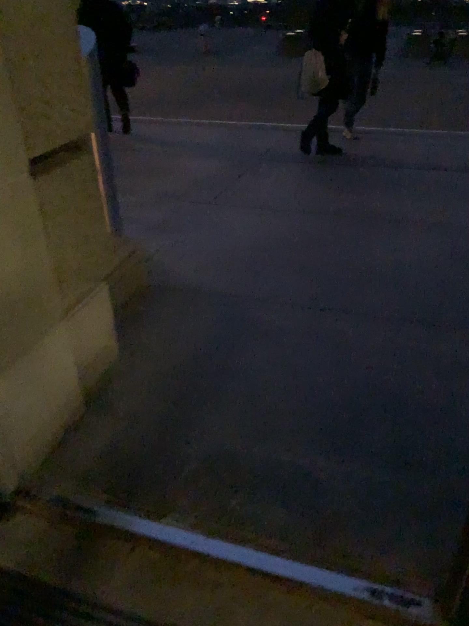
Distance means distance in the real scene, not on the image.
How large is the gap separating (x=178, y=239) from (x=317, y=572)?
8.31 ft

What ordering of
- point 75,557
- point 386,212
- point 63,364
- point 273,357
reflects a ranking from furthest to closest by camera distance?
1. point 386,212
2. point 273,357
3. point 63,364
4. point 75,557

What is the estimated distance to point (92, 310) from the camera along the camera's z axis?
2.03 m

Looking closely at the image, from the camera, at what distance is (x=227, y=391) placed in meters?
2.17

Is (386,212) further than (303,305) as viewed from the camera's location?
Yes

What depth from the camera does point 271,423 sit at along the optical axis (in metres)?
1.99

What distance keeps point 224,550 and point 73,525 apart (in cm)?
50

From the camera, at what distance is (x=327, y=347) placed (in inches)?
95.7

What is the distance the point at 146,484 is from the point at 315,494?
56cm

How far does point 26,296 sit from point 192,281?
1.52 metres

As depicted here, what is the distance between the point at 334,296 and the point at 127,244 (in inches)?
45.1

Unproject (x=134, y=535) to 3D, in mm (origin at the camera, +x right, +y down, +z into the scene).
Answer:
(-307, 711, 1612)

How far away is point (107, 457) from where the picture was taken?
1848 mm

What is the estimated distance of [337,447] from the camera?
73.7 inches

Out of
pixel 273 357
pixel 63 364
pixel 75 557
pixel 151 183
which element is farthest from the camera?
pixel 151 183

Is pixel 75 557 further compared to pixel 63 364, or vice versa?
pixel 63 364

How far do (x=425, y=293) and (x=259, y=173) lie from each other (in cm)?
250

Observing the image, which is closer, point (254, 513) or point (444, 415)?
point (254, 513)

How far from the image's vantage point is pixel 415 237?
3510 millimetres

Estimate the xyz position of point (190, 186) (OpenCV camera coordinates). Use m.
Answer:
(-0.38, -1.07, 4.64)

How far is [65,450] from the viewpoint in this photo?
1.87 meters

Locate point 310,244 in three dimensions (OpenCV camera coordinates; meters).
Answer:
(0.51, -0.41, 3.46)

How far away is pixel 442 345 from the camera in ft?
7.91
